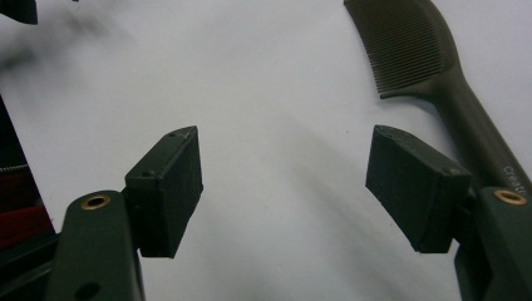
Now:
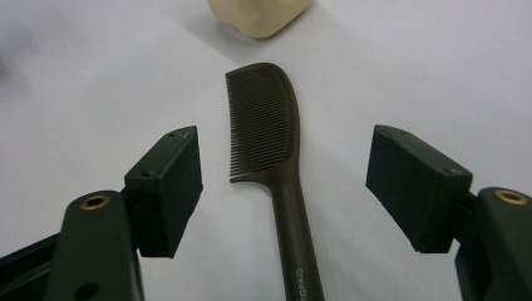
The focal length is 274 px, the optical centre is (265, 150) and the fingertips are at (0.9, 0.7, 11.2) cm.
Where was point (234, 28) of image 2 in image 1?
out of view
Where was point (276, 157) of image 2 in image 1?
[431, 69]
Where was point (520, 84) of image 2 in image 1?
out of view
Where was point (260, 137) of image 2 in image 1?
[403, 53]
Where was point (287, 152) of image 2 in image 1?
[446, 62]
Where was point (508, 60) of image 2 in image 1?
out of view
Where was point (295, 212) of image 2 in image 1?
[475, 118]
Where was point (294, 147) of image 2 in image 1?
[453, 56]
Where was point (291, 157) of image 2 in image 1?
[453, 66]
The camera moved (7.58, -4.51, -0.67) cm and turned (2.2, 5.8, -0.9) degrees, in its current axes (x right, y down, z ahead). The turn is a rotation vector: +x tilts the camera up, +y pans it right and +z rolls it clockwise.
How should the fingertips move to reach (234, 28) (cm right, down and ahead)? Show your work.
Same point in image 1: out of view, so can't triangulate
Estimated depth ≈ 25.4 cm
Right of the camera = (x - centre x) · depth / focal length = (234 - 265) · 25.4 / 274 = -2.9 cm
Down from the camera = (y - centre y) · depth / focal length = (28 - 150) · 25.4 / 274 = -11.3 cm
Offset = (right, down, depth) - fingertips = (-2.9, -11.3, 25.4) - (0.9, 0.7, 11.2) = (-3.8, -12.0, 14.2) cm
Is that point where the fingertips would close? no
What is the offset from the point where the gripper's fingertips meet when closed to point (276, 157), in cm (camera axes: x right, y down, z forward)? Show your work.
Same point in image 1: (431, 69)
Lens distortion: small
Corrected for the turn = (431, 69) rotated by (-2.2, -5.8, 0.9) degrees = (395, 87)
Parallax in x = 395 - 276 = 119 px
Pixels from centre = 395 - 265 = 130 px
Depth = (focal length · move right - pixels from centre · move ahead) / parallax = (274 · 7.58 - 130 · (-0.67)) / 119 = (2076.92 - (-87.1)) / 119 = 2164.02 / 119 = 18.2 cm
Right of the camera = (x - centre x) · depth / focal length = (276 - 265) · 18.2 / 274 = 0.7 cm
Down from the camera = (y - centre y) · depth / focal length = (157 - 150) · 18.2 / 274 = 0.5 cm
Offset = (right, down, depth) - fingertips = (0.7, 0.5, 18.2) - (0.9, 0.7, 11.2) = (-0.2, -0.2, 7.0) cm
Is that point where the fingertips would close? no
